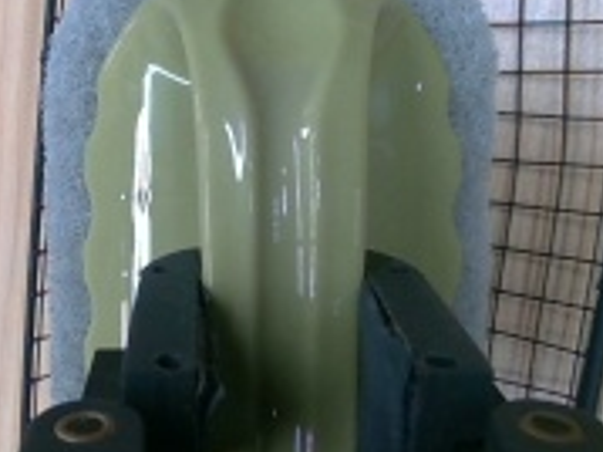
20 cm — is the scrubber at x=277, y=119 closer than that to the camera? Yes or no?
yes

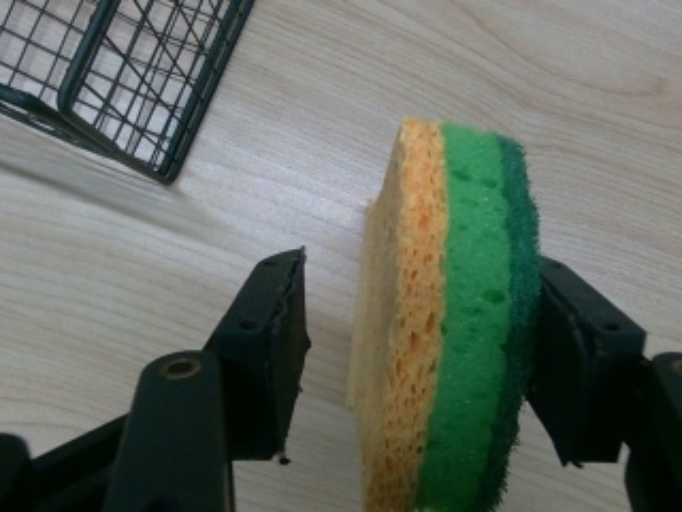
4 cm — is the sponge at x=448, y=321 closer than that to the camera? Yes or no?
no

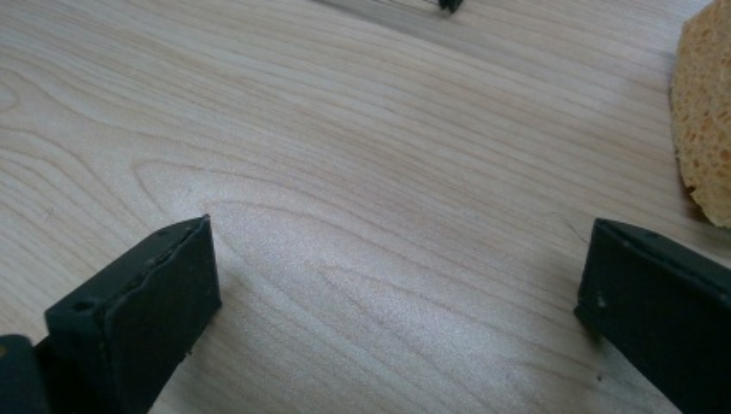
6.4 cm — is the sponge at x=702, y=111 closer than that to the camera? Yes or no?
no

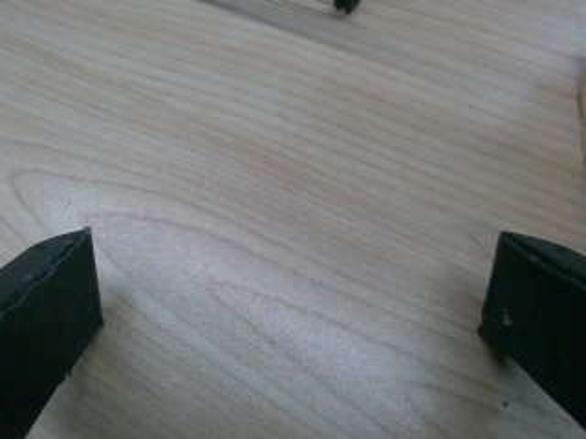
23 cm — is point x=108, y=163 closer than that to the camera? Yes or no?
yes

